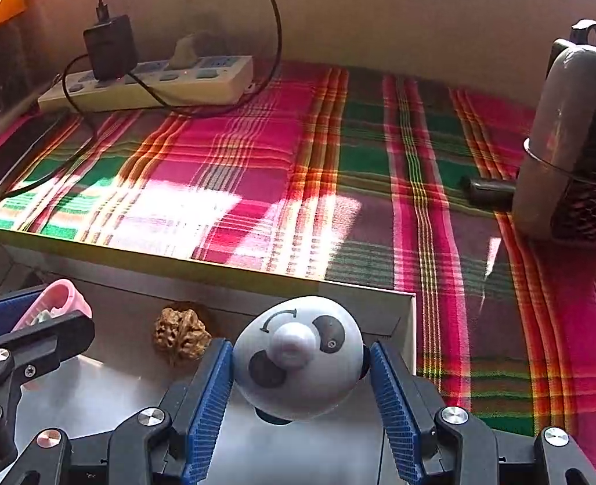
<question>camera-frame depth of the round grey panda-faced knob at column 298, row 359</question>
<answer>10.6 centimetres.</answer>
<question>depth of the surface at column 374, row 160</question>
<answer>25.5 centimetres.</answer>
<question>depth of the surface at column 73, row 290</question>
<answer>13.0 centimetres.</answer>
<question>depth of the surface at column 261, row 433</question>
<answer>12.9 centimetres.</answer>
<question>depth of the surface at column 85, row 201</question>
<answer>22.2 centimetres.</answer>
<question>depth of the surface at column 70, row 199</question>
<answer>22.4 centimetres.</answer>
